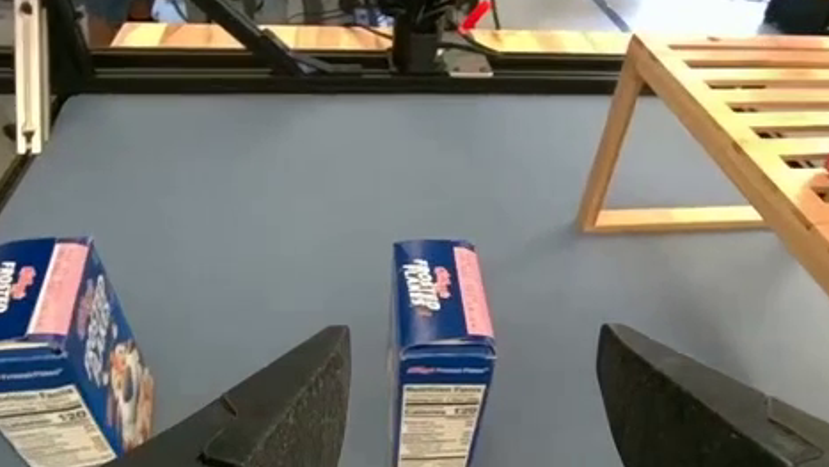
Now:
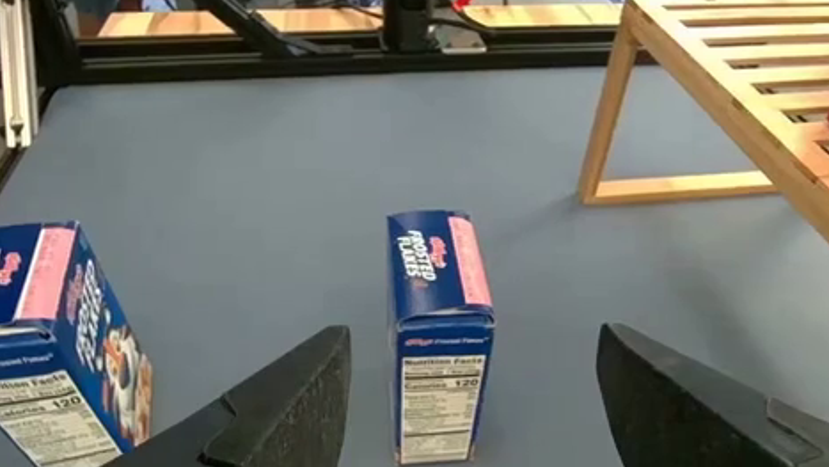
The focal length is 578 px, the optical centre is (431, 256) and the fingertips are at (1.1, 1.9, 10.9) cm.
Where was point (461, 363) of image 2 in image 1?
[461, 391]
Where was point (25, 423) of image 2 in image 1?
[31, 435]
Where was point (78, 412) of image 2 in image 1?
[83, 426]
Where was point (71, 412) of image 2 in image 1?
[76, 426]
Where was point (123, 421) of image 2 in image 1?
[125, 435]
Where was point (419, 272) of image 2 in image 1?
[424, 301]
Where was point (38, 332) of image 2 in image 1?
[49, 348]
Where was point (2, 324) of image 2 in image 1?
[15, 338]
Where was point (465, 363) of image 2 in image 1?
[465, 391]
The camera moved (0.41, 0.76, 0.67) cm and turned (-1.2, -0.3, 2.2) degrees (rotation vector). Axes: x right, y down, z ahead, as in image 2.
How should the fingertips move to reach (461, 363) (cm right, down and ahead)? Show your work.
In image 1: (461, 391)
Lens distortion: small
Corrected for the turn = (461, 391) rotated by (1.2, 0.3, -2.2) degrees = (469, 377)
Parallax in y = 377 − 363 = 14 px
Pixels from centre = 377 − 256 = 121 px
Depth = (focal length × move down − pixels from centre × move ahead) ÷ parallax = (578 × 0.76 − 121 × 0.67) ÷ 14 = (439.28 − 81.07) ÷ 14 = 358.21 ÷ 14 = 25.6 cm
Right of the camera = (x − centre x) × depth ÷ focal length = (461 − 431) × 25.6 ÷ 578 = 1.3 cm
Down from the camera = (y − centre y) × depth ÷ focal length = (363 − 256) × 25.6 ÷ 578 = 4.7 cm
From the fingertips = (right, down, depth) − fingertips = (1.3, 4.7, 25.6) − (1.1, 1.9, 10.9) = (0.2, 2.8, 14.7) cm
Is that point where the fingertips would close? no
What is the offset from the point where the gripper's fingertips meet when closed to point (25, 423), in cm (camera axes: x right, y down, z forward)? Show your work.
In image 1: (31, 435)
Lens distortion: small
Corrected for the turn = (31, 435) rotated by (1.2, 0.3, -2.2) degrees = (45, 436)
Parallax in x = 45 − 25 = 20 px
Pixels from centre = 45 − 431 = -386 px
Depth = (focal length × move right − pixels from centre × move ahead) ÷ parallax = (578 × 0.41 − (-386) × 0.67) ÷ 20 = (236.98 − (-258.62)) ÷ 20 = 495.6 ÷ 20 = 24.8 cm
Right of the camera ≈ -17.6 cm
Down from the camera ≈ 7.3 cm
From the fingertips = (right, down, depth) − fingertips = (-17.6, 7.3, 24.8) − (1.1, 1.9, 10.9) = (-18.7, 5.4, 13.9) cm
Is that point where the fingertips would close? no
